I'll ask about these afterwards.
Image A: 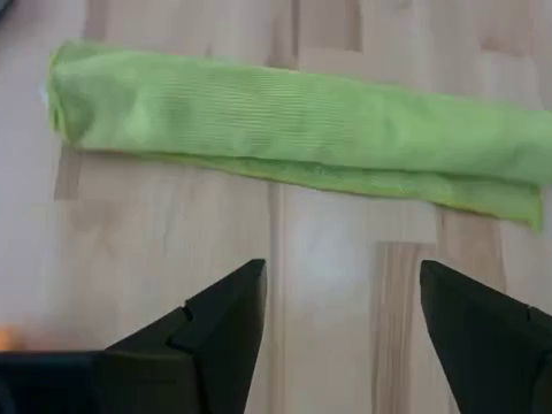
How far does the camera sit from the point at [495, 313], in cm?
6.7
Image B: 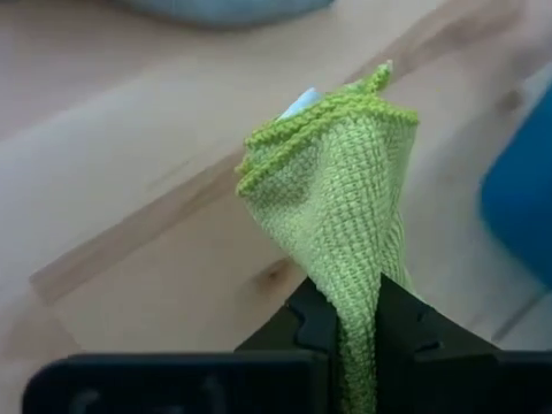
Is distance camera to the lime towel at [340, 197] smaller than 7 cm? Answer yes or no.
No
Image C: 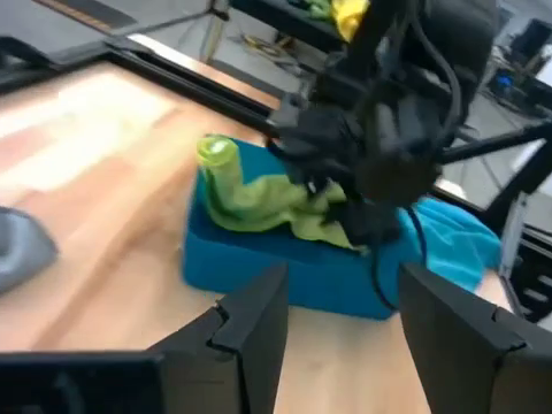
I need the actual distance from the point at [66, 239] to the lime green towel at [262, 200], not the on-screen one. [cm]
17.5
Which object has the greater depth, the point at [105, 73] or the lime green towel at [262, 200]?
point at [105, 73]
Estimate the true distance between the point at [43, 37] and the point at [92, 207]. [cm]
255.2
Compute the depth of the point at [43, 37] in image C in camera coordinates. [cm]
237.5
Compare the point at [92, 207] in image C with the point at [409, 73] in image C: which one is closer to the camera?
point at [409, 73] in image C
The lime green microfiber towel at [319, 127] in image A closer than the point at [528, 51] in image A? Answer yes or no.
Yes
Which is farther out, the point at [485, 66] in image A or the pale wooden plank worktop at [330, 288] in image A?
point at [485, 66] in image A
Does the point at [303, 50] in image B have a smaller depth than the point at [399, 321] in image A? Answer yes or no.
Yes
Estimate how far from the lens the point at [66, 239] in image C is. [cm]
34.1
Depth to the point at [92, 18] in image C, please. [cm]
283.6
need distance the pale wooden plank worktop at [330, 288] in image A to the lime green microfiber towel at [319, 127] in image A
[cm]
8.9
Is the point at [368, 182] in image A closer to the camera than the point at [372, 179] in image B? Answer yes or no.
No
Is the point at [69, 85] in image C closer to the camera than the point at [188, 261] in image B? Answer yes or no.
No
